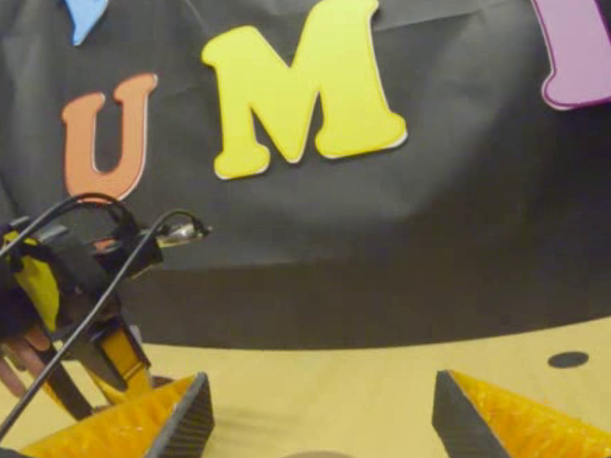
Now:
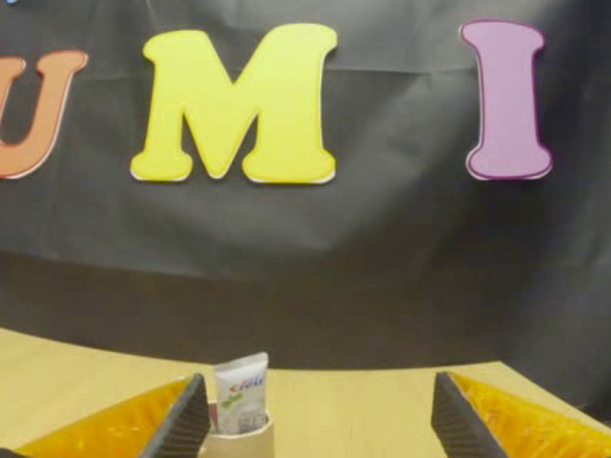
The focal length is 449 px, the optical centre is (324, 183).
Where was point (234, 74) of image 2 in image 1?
[288, 58]
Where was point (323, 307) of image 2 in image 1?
[425, 277]
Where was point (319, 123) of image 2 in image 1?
[380, 86]
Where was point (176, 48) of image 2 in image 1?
[230, 47]
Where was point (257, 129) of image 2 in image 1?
[322, 105]
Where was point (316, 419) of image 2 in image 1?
[406, 398]
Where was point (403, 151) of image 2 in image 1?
[472, 96]
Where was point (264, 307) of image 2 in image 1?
[361, 285]
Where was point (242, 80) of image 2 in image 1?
[297, 62]
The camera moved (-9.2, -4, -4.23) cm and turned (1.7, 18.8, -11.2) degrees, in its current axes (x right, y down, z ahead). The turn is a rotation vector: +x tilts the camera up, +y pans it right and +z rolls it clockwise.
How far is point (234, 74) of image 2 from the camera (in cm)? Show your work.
Match in image 1: (288, 58)
Lens distortion: too large to triangulate
Depth ≈ 74.5 cm
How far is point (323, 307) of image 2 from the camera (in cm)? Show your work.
Match in image 1: (425, 277)
Lens distortion: too large to triangulate
Depth ≈ 66.4 cm
